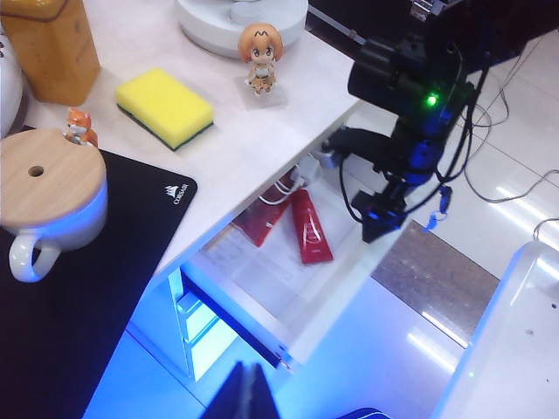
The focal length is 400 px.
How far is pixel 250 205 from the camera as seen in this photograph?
528 mm

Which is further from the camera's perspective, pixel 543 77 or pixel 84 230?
pixel 543 77

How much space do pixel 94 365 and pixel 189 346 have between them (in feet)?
1.331

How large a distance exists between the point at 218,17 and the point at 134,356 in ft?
2.845

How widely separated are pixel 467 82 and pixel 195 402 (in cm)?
96.4

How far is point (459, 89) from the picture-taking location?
1.172 feet

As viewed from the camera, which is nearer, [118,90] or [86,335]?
[86,335]

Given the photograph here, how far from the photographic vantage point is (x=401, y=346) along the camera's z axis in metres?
1.169

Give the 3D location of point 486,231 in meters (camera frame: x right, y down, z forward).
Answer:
(0.736, 0.078, 1.468)

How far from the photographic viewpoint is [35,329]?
0.344 meters

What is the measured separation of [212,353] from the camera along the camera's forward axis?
95.4 cm

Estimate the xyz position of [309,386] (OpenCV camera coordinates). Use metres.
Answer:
(0.060, 0.472, 1.068)

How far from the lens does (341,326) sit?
1.173m

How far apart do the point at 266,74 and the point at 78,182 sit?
27.8 centimetres

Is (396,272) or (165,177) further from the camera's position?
(396,272)

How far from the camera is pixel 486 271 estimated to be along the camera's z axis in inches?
53.99

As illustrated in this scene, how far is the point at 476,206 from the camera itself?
152.9 centimetres
